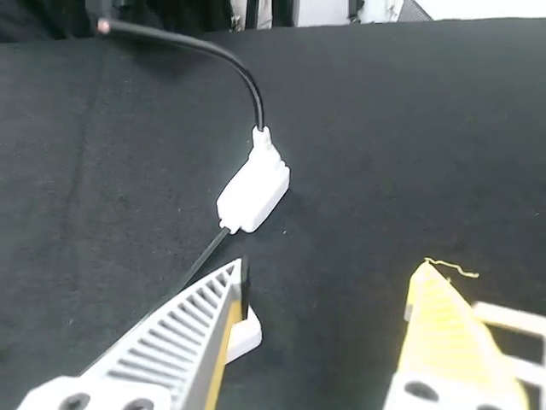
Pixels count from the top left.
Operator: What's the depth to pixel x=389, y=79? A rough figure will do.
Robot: Roughly 38 cm.
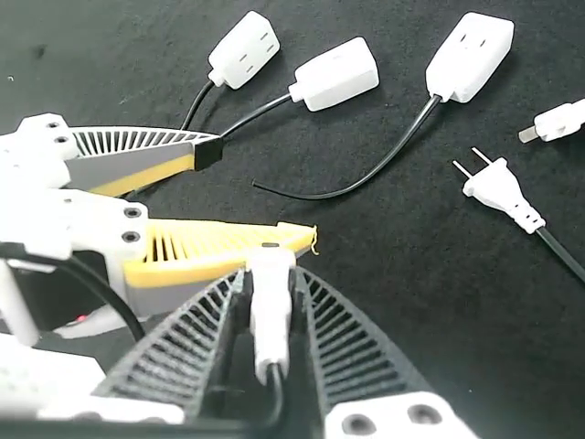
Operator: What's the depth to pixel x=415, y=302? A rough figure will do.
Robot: Roughly 22 cm.
